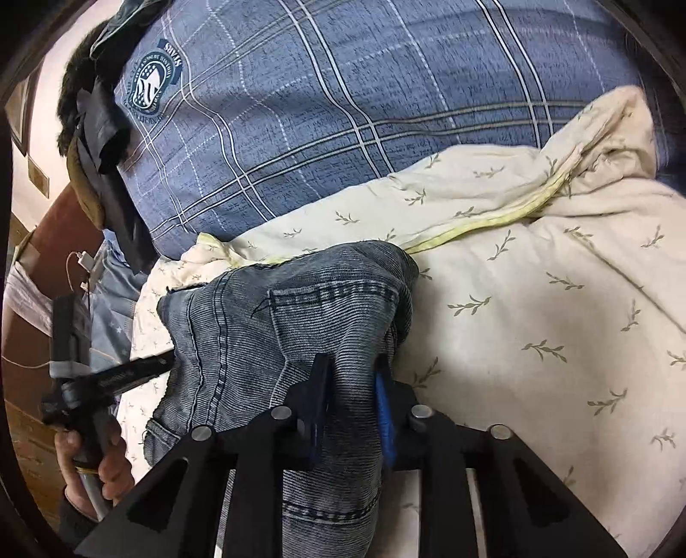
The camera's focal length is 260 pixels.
If I'm looking through this camera, how far away is the spot at (258,205)? Give it in inches.
About 11.7 inches.
I need to know which of the spot at (166,337) and the leaf-print quilt at (536,309) is farther from the camera.
the spot at (166,337)
Could you estimate how far the spot at (153,229) is from the camera? Give it in inches.
Approximately 15.4 inches.
Find the distance between the spot at (335,144) and the camera. Give it in inches.
I'd say 8.6 inches.
depth from camera for the spot at (168,313)
Give it in inches.
Roughly 7.7 inches.
what depth is the spot at (551,161) at
Give it in inches.
4.9 inches from the camera.
Tell me how far it is between the spot at (153,229) and the leaf-print quilt at (536,309). Give it in inches.
Close to 22.2 inches.
